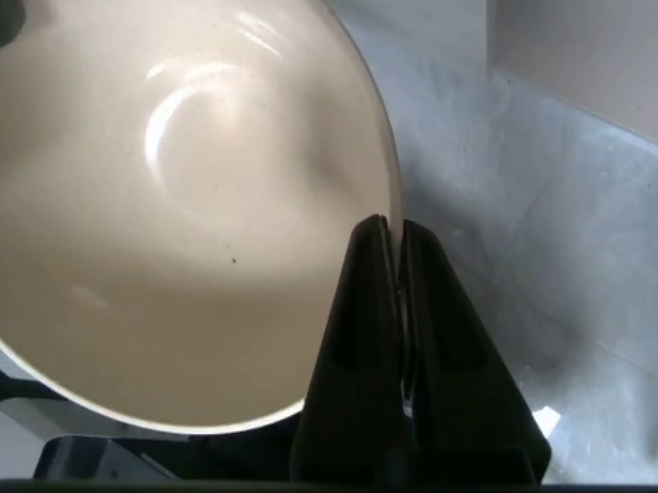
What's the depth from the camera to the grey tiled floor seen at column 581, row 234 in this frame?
about 60.1 centimeters

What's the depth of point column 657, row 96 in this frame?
about 47.2 centimeters

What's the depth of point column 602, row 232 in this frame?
about 59.1 centimeters

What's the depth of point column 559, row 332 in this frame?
about 63.0 centimeters

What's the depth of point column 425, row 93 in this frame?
about 65.3 centimeters

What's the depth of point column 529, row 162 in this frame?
about 61.4 centimeters

